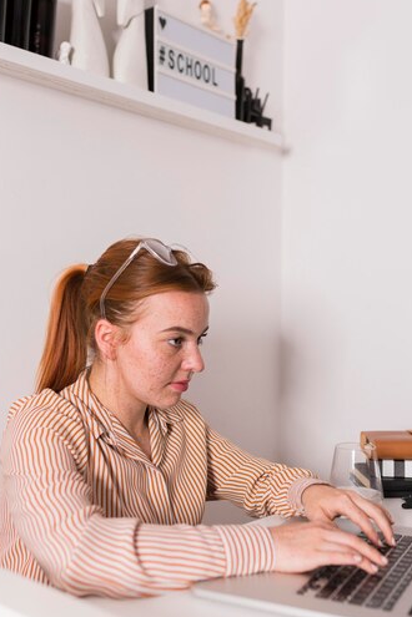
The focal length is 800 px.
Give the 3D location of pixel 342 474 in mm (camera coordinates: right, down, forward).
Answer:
(220, 267, 1294)

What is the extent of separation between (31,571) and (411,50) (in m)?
1.85

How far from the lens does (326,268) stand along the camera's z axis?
254 cm

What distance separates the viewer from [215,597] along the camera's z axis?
88 centimetres

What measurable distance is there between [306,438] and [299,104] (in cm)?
109

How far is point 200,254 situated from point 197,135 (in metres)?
0.35

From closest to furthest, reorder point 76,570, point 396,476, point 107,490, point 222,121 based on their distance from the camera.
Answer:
point 76,570 → point 107,490 → point 396,476 → point 222,121

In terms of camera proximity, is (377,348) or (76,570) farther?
(377,348)

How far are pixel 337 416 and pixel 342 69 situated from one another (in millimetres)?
1102

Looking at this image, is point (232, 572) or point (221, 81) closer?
point (232, 572)

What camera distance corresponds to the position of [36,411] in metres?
1.24

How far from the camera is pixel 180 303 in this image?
1.42 m

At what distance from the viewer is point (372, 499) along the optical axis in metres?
1.26

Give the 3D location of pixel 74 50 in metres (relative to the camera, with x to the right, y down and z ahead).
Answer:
(-0.31, -0.62, 1.90)

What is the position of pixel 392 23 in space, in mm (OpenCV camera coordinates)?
(567, -869, 2396)

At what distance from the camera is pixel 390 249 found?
7.88 feet

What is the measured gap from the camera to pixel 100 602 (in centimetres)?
89

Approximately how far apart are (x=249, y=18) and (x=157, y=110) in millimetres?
533

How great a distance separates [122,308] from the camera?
142 cm

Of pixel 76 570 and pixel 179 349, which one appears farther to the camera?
pixel 179 349

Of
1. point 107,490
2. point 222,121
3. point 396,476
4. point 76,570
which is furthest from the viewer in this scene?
point 222,121

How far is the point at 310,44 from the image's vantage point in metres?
2.59

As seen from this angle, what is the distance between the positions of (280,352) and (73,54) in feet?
3.90
